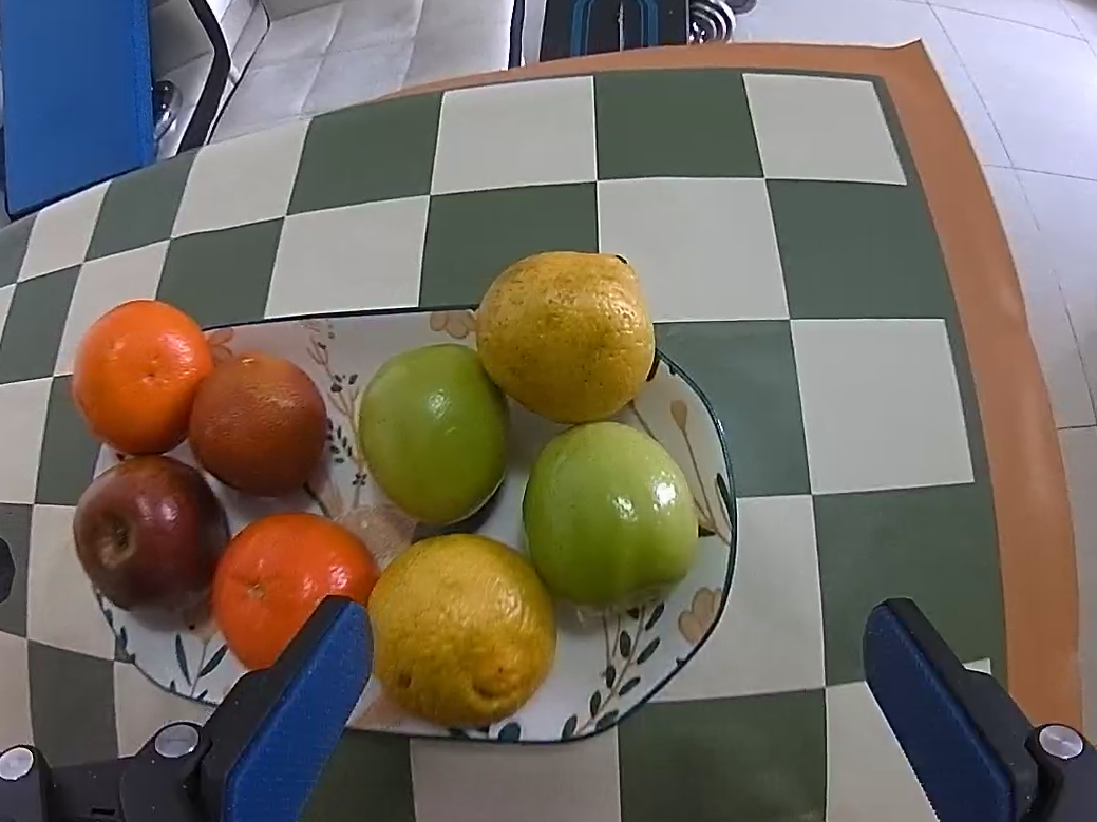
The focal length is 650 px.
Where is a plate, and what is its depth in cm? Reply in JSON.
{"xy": [617, 656], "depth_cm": 21.2}
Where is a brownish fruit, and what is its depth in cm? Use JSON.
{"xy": [259, 414], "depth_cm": 19.9}
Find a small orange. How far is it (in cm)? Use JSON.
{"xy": [288, 561], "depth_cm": 18.4}
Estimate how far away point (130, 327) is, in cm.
19.1
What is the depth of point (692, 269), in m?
0.27
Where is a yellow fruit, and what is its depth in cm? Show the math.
Pixel: (564, 323)
Edges: (477, 337), (653, 337)
Size in pixels = 653 - 477 = 176 px
Real size: about 5.4 cm
Distance from the camera = focal length * real size / size in pixels = 650 * 5.4 / 176 = 19.9 cm
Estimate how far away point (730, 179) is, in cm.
28.3
